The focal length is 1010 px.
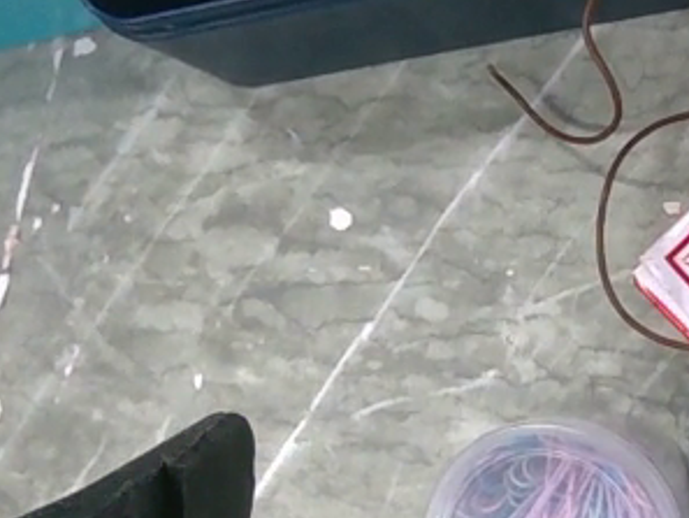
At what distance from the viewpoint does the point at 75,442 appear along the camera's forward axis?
341 millimetres

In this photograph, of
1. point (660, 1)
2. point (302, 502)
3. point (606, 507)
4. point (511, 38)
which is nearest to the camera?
point (606, 507)

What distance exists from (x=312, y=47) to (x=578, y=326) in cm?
10.6

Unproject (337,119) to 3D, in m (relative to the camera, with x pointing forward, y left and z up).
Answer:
(0.308, 0.001, 0.041)

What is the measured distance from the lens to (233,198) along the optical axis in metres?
0.322

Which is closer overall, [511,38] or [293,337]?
[511,38]

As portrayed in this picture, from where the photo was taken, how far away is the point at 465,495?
228 mm

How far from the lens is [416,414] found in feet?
0.944

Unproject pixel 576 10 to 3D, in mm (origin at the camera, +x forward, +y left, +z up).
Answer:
(259, -61, 65)

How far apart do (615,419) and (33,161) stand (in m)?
0.213

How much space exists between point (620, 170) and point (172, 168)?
0.144 meters

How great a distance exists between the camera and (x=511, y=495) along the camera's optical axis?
0.741 feet

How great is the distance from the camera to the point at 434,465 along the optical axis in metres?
0.284

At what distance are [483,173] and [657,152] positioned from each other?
50 millimetres

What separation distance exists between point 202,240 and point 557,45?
0.125 metres

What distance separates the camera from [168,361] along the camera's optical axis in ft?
1.075

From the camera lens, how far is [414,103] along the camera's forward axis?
297 millimetres

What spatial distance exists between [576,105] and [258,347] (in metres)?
0.120

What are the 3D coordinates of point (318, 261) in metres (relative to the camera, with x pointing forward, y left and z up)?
(0.306, 0.007, -0.001)

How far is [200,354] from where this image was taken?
0.322m

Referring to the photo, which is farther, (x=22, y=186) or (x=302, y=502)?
(x=22, y=186)

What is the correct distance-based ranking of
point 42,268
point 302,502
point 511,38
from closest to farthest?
point 511,38 < point 302,502 < point 42,268
